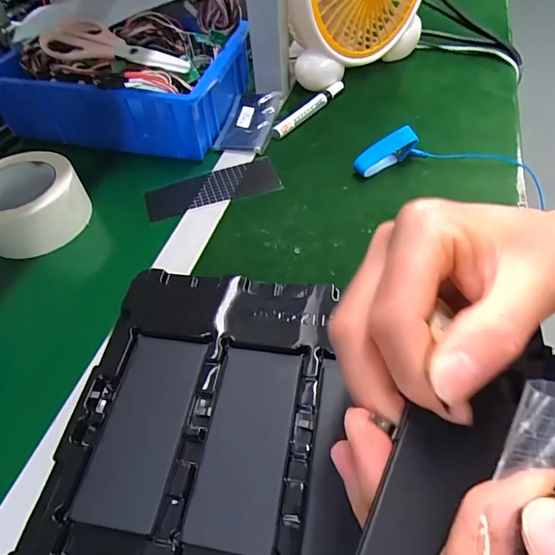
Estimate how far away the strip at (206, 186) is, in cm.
47.6
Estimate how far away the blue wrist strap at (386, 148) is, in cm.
46.2
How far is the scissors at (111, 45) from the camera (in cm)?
51.1
